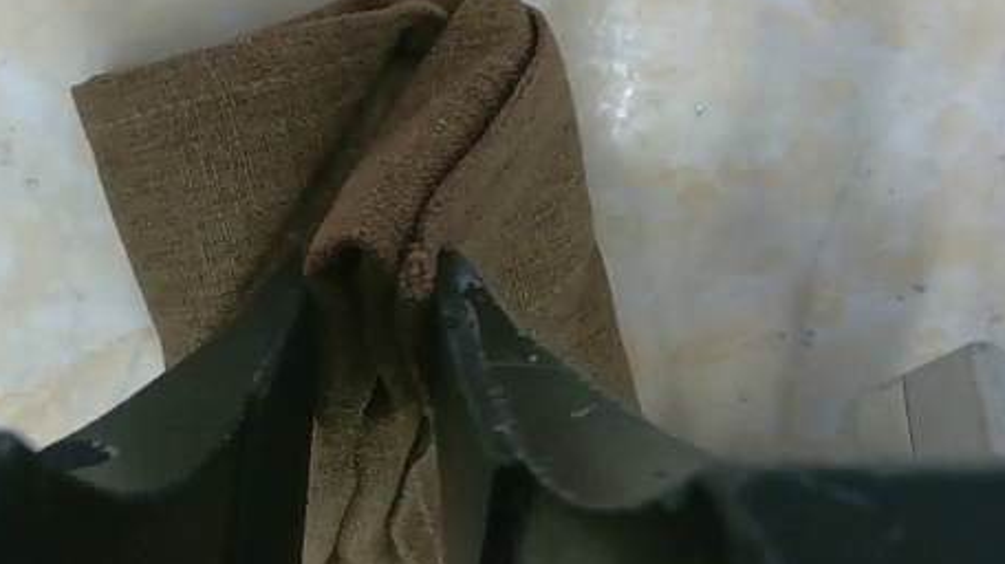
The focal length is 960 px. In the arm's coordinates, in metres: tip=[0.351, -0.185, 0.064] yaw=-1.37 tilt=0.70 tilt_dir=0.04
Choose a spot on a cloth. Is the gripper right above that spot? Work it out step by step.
Cloth: pixel (362, 135)
Where the gripper would land: (373, 273)
Gap right in the image: about 0.000 m
Gap up in the image: about 0.017 m
Image right, in the arm's axes = (cos(yaw), sin(yaw)) = (cos(-1.37), sin(-1.37)) = (0.199, -0.980)
Image up, in the arm's axes = (-sin(yaw), cos(yaw)) = (0.980, 0.199)
Move = gap right * image right + gap up * image up = 0.000 * (0.199, -0.980) + 0.017 * (0.980, 0.199) = (0.017, 0.003) m
New position = tip + move = (0.351, -0.185) + (0.017, 0.003) = (0.368, -0.182) m
Distance to move = sqrt(0.017^2 + 0.003^2) = 0.017 m
Lined up (within 0.02 m)? 0.017 < 0.02, so yes
